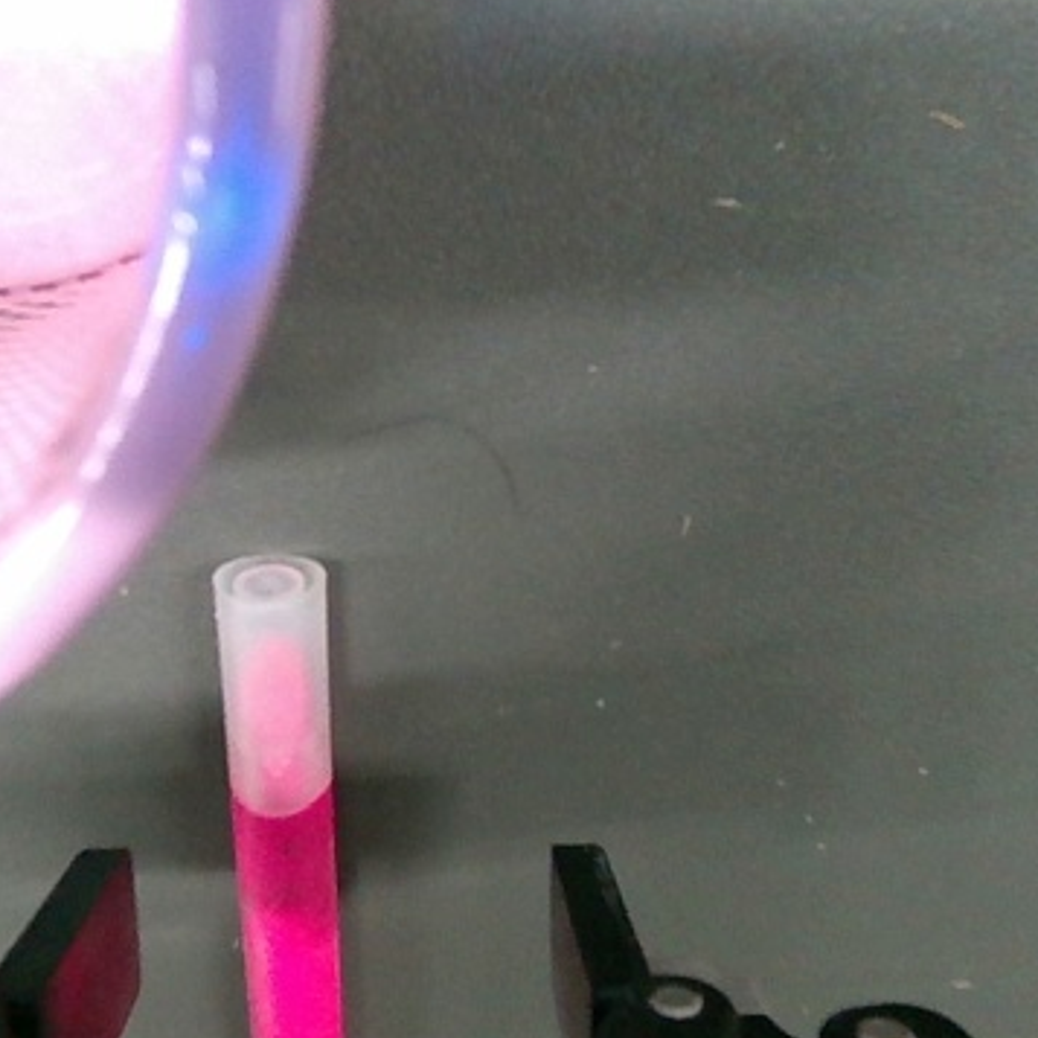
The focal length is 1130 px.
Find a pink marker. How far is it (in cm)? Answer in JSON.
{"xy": [268, 597], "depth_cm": 15.3}
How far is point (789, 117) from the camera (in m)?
0.136
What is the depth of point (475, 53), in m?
0.131
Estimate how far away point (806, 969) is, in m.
0.198
